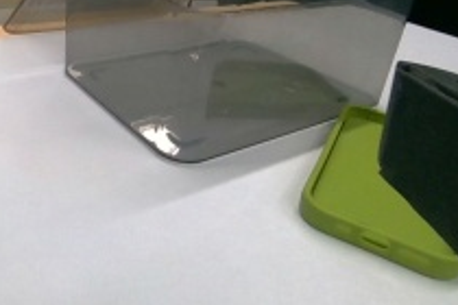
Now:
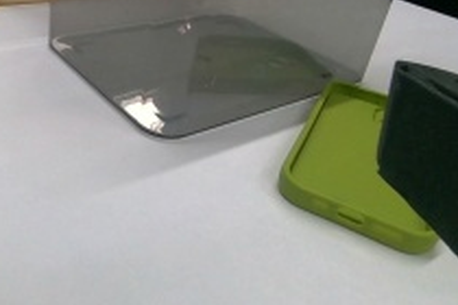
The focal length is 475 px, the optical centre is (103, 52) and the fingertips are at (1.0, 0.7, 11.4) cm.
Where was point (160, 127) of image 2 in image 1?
[178, 152]
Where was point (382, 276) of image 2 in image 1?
[412, 302]
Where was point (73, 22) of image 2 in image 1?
[89, 49]
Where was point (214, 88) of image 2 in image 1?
[232, 113]
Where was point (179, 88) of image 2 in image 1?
[197, 113]
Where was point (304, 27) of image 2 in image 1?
[318, 51]
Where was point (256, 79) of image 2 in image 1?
[272, 104]
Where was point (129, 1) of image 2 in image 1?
[145, 27]
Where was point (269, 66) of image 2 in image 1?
[285, 91]
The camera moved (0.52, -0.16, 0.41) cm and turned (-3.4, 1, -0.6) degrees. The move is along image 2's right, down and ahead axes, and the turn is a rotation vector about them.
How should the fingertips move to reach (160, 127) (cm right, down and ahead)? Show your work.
In image 1: (178, 152)
Lens distortion: small
Corrected for the turn = (178, 152) rotated by (3.4, -1, 0.6) degrees = (168, 123)
Shift in x = 168 - 160 = 8 px, too small to triangulate
Depth ≈ 28.8 cm
Right of the camera = (x - centre x) × depth / focal length = (160 - 103) × 28.8 / 475 = 3.5 cm
Down from the camera = (y - centre y) × depth / focal length = (127 - 52) × 28.8 / 475 = 4.5 cm
From the fingertips = (right, down, depth) - fingertips = (3.5, 4.5, 28.8) - (1.0, 0.7, 11.4) = (2.5, 3.8, 17.4) cm
Between the fingers? no
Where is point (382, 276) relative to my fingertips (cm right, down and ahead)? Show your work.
In image 1: (412, 302)
Lens distortion: small
Corrected for the turn = (412, 302) rotated by (3.4, -1, 0.6) degrees = (389, 268)
Shift in y = 268 - 276 = -8 px, too small to triangulate
Depth ≈ 20.7 cm
Right of the camera ≈ 12.3 cm
Down from the camera ≈ 9.9 cm
From the fingertips = (right, down, depth) - fingertips = (12.3, 9.9, 20.7) - (1.0, 0.7, 11.4) = (11.3, 9.2, 9.3) cm
Between the fingers? no
